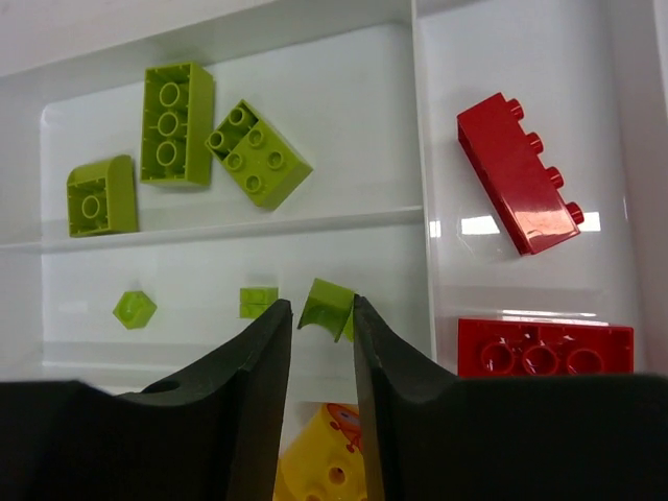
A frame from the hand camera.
### Compute the depth of point (44, 43) in camera coordinates. Reply in plain English.
The estimated depth of point (44, 43) from the camera is 28.3 centimeters.

### Checking: how far is point (634, 165) from my camera right now? Reply in plain English.
The photo places point (634, 165) at a depth of 16.7 centimeters.

### how far point (589, 58) from point (634, 165)
Reply in plain English.
distance from point (589, 58) to point (634, 165) is roughly 5.2 centimeters

### What's the depth to point (350, 112)? Reply in plain English.
The estimated depth of point (350, 112) from the camera is 21.2 centimeters.

### From point (350, 112), how far is point (496, 192)? Reply in plain English.
The distance separating point (350, 112) and point (496, 192) is roughly 8.8 centimeters.

